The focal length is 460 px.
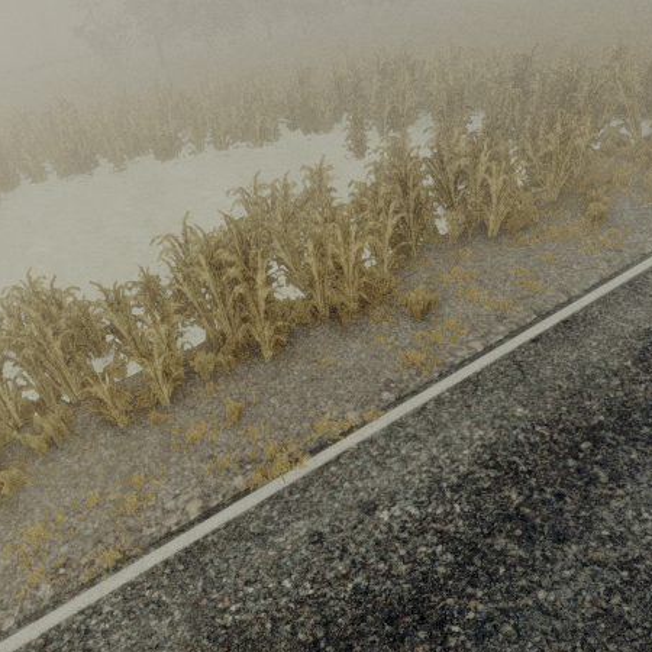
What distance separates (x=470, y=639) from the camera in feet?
12.6

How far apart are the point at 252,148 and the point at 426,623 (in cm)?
1758

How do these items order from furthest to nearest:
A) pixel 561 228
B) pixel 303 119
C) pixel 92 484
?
1. pixel 303 119
2. pixel 561 228
3. pixel 92 484

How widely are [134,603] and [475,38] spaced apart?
1163 inches

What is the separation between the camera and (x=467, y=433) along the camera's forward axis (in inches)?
224

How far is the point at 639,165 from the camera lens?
39.7ft

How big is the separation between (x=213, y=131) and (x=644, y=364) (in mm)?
15270

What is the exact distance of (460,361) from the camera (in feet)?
22.9

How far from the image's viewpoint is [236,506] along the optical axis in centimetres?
503

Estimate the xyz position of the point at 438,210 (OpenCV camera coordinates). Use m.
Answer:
(2.72, -2.83, 12.27)

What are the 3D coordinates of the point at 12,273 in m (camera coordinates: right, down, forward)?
(-8.72, -1.45, 12.10)

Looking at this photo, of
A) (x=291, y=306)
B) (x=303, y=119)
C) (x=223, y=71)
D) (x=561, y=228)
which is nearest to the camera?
(x=291, y=306)

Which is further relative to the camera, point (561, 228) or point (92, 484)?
point (561, 228)

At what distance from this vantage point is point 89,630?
156 inches

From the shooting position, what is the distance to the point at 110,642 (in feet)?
12.7

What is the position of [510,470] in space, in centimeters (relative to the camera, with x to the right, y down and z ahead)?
(198, 160, 521)

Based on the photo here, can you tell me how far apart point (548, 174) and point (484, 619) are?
9435 mm

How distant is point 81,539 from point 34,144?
58.8 ft

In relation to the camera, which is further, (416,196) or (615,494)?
(416,196)

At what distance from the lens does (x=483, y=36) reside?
93.8 ft

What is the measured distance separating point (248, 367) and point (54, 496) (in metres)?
3.21

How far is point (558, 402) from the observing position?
601 centimetres

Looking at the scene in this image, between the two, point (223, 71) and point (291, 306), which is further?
point (223, 71)
